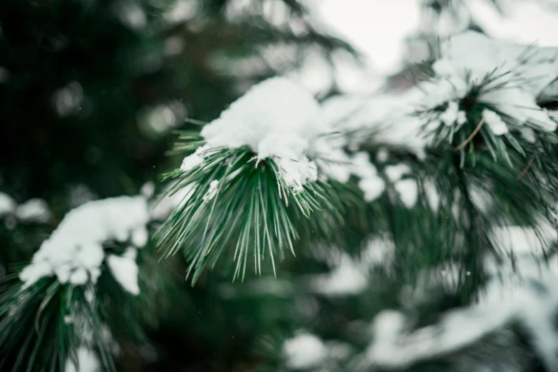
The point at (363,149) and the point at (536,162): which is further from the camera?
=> The point at (363,149).
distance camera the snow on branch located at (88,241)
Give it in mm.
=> About 287 mm.
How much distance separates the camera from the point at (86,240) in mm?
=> About 288 mm.
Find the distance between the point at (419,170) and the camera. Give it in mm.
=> About 305 mm.
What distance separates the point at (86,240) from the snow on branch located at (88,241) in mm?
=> About 2 mm.
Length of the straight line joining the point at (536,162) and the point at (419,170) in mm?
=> About 80 mm.
